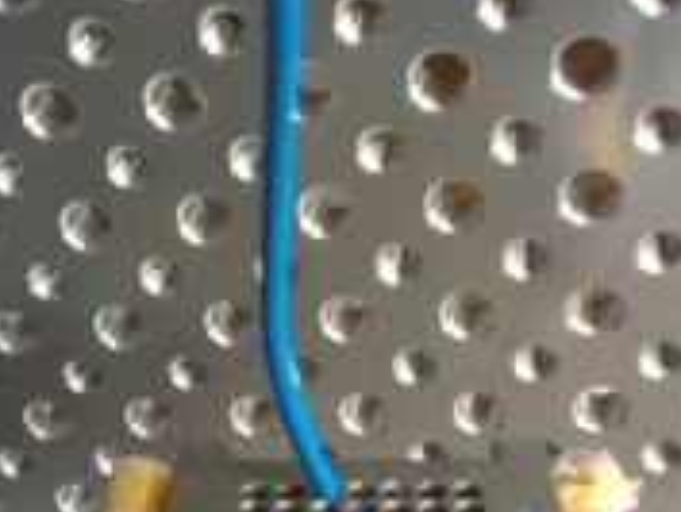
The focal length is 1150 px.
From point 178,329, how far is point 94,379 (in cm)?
2.3

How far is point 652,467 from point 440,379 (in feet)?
0.13

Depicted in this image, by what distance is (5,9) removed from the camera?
17.0cm

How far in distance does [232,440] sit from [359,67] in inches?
2.97

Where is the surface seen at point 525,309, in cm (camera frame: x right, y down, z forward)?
(2.9, 0.9, 18.2)

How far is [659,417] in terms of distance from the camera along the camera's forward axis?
0.19 m

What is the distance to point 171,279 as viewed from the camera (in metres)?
0.19

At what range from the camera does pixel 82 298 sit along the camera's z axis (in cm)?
19.5

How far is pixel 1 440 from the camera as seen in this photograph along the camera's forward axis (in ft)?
0.71

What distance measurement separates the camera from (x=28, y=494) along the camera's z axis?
22.2 centimetres

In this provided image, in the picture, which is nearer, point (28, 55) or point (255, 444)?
point (28, 55)

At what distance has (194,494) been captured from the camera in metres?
0.12

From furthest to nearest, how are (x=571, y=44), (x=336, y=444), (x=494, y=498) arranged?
1. (x=336, y=444)
2. (x=571, y=44)
3. (x=494, y=498)

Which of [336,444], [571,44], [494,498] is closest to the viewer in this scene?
[494,498]

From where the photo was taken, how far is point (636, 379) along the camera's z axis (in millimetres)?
185

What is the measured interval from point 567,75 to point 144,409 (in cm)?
9.7

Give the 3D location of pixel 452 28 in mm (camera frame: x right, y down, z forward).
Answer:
(15, -31, 161)

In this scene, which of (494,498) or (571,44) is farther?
(571,44)

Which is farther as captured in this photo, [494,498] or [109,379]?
[109,379]

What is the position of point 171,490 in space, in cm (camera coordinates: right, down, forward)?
(-1.8, 2.5, 12.3)

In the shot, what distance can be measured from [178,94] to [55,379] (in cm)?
6.1

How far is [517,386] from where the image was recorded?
0.19 m

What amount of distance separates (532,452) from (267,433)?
86 mm
